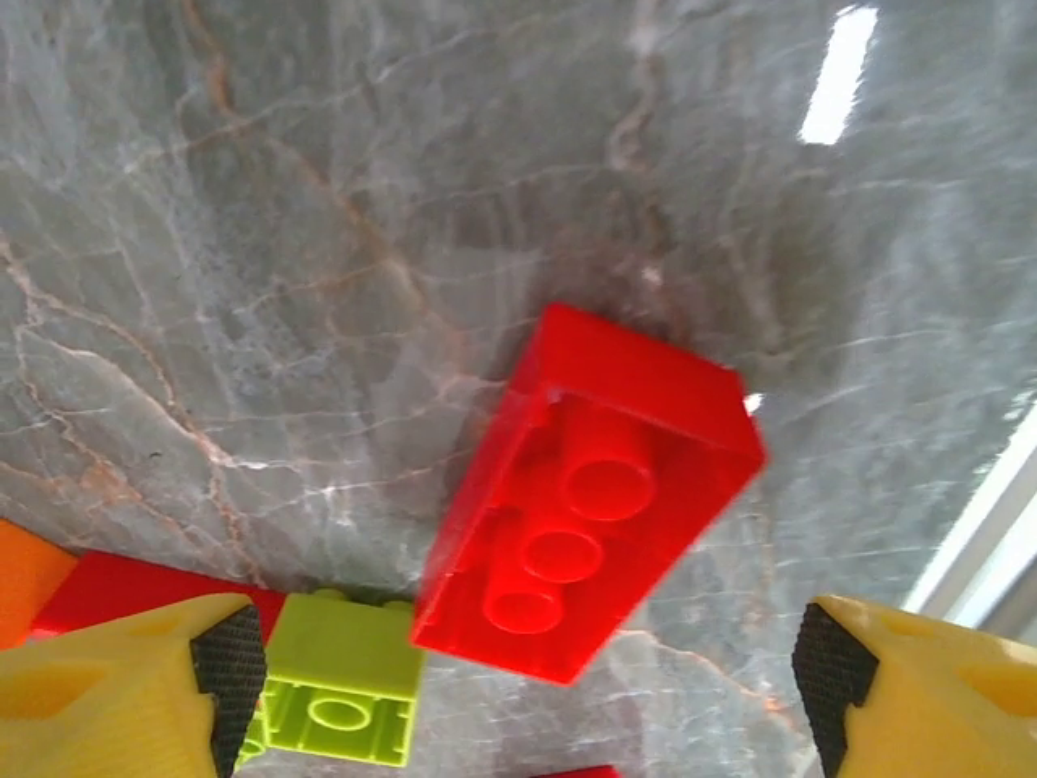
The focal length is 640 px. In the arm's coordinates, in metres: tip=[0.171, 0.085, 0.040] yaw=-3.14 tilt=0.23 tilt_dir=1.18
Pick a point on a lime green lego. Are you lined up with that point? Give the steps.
Lime green lego: at (344, 676)
Spot straight below the gripper: (532, 568)
Offset right in the picture ≈ -0.037 m
Offset up in the picture ≈ -0.038 m
Picture right, in the arm's axes = (cos(yaw), sin(yaw)) = (cos(-3.14), sin(-3.14)) = (-1.000, -0.002)
Picture up, in the arm's axes = (-sin(yaw), cos(yaw)) = (0.002, -1.000)
Move = offset right * picture right + offset up * picture up = -0.037 * (-1.000, -0.002) + (-0.038) * (0.002, -1.000) = (0.037, 0.038) m
Goal = tip + move = (0.171, 0.085) + (0.037, 0.038) = (0.208, 0.123) m
Distance to move = sqrt(0.037^2 + 0.038^2) = 0.053 m
Lined up (within 0.02 m)? 0.053 >= 0.02, so no
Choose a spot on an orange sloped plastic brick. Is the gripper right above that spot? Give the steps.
Orange sloped plastic brick: at (34, 566)
Spot straight below the gripper: (532, 568)
Offset right in the picture ≈ -0.109 m
Offset up in the picture ≈ -0.029 m
Picture right, in the arm's axes = (cos(yaw), sin(yaw)) = (cos(-3.14), sin(-3.14)) = (-1.000, -0.002)
Picture up, in the arm's axes = (-sin(yaw), cos(yaw)) = (0.002, -1.000)
Move = offset right * picture right + offset up * picture up = -0.109 * (-1.000, -0.002) + (-0.029) * (0.002, -1.000) = (0.109, 0.029) m
Goal = tip + move = (0.171, 0.085) + (0.109, 0.029) = (0.280, 0.114) m
Distance to move = sqrt(0.109^2 + 0.029^2) = 0.113 m
Lined up (within 0.02 m)? 0.113 >= 0.02, so no
